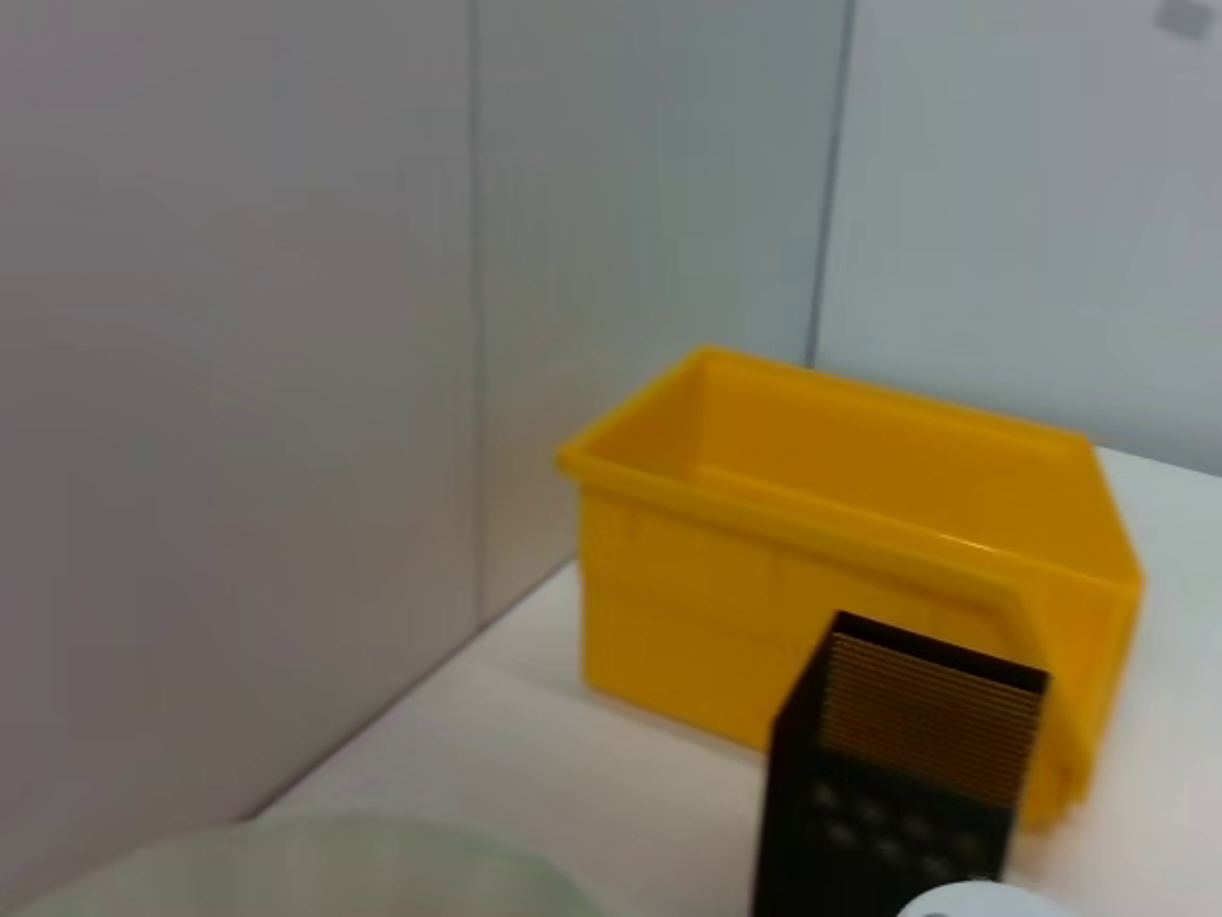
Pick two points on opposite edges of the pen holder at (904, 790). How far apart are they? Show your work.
Physical span: about 7.0 cm
Edges: (768, 756), (1015, 817)
Span in the image = sqrt((1015 - 768)^2 + (817 - 756)^2) = 254 px
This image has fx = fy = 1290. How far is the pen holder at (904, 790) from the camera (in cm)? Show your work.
Depth = focal length * physical span / span in the image = 1290 * 7.0 / 254 = 35.6 cm
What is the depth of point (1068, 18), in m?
0.780
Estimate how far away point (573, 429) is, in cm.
63.5
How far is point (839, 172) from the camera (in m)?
0.871
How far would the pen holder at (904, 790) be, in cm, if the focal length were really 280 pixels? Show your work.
Depth = focal length * physical span / span in the image = 280 * 7.0 / 254 = 7.7 cm
